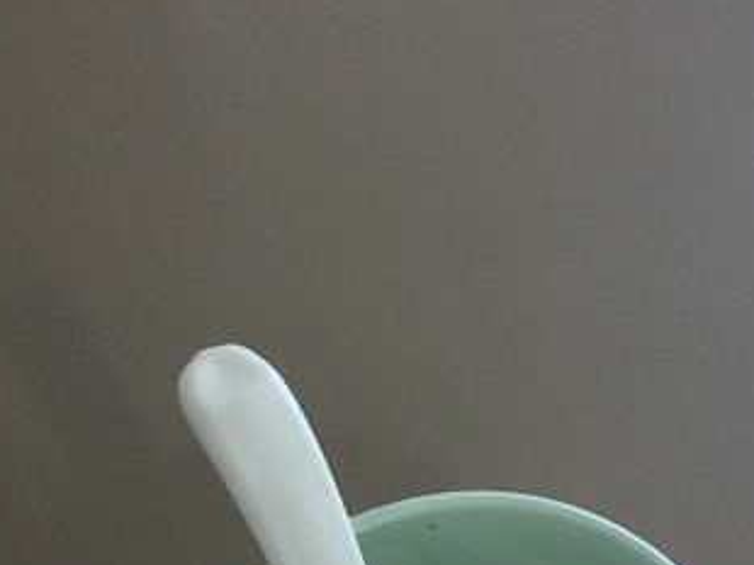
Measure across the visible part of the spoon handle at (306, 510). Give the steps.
Real size ~ 1.7 cm
Endpoints: (256, 536), (338, 494)
Size in the image = sqrt((338 - 256)**2 + (536 - 494)**2) = 92 px
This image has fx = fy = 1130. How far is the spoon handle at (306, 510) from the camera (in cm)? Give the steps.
Depth = focal length * real size / size in the image = 1130 * 1.7 / 92 = 20.9 cm
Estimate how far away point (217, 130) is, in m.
0.271
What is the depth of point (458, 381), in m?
0.280
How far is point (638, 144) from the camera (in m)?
0.313
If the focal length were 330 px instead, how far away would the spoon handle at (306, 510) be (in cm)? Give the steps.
Depth = focal length * real size / size in the image = 330 * 1.7 / 92 = 6.1 cm
